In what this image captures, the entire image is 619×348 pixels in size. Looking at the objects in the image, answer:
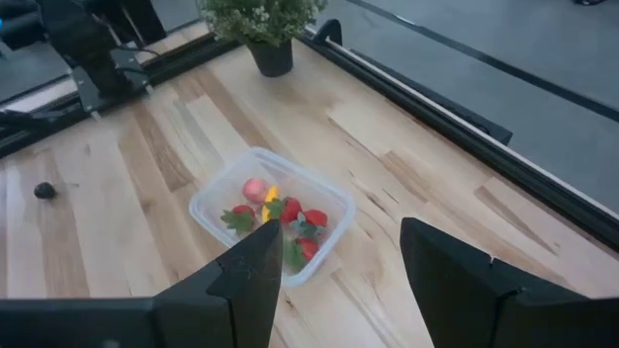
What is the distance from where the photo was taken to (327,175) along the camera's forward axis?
0.441 metres

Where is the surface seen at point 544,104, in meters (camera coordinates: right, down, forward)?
(1.260, -0.374, 1.699)

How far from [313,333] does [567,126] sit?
185.2cm

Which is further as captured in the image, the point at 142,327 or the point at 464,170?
the point at 464,170

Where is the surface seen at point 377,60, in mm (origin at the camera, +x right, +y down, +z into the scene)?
(455, -761, 2153)

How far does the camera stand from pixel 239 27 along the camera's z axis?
1.595 feet

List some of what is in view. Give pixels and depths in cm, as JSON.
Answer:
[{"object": "tub", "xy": [223, 192], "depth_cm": 40.4}]

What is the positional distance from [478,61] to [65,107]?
2.137m

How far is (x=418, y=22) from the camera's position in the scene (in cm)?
238.3

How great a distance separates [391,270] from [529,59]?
7.155ft

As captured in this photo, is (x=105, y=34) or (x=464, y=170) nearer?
(x=464, y=170)

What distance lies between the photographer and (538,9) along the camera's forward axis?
2.261 m

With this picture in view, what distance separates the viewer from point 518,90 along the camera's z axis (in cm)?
179.0

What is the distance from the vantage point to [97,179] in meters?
0.501

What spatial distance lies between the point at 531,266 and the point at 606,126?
1.766 m

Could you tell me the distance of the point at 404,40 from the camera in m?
2.263

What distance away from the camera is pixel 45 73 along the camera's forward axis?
241.4 cm

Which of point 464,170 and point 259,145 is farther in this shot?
point 259,145
